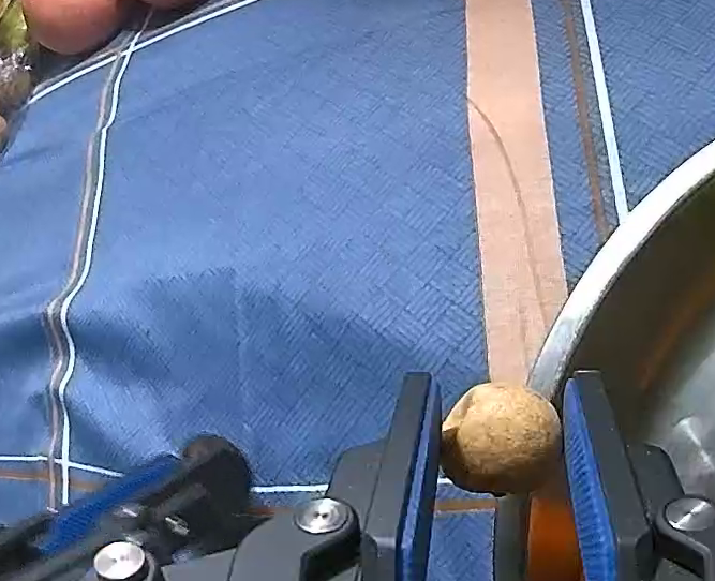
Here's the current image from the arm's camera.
> Give me the range from the camera to the spot at pixel x=622, y=72. [cm]
19.8
> Please compare the spot at pixel x=708, y=276 and the spot at pixel x=546, y=282 and say which is nearer to the camera.
spot at pixel x=708, y=276
> Next: the spot at pixel x=489, y=470 or the spot at pixel x=689, y=289, which is closer to the camera?
spot at pixel x=489, y=470
> the depth at the spot at pixel x=257, y=279, in cm?
24.1
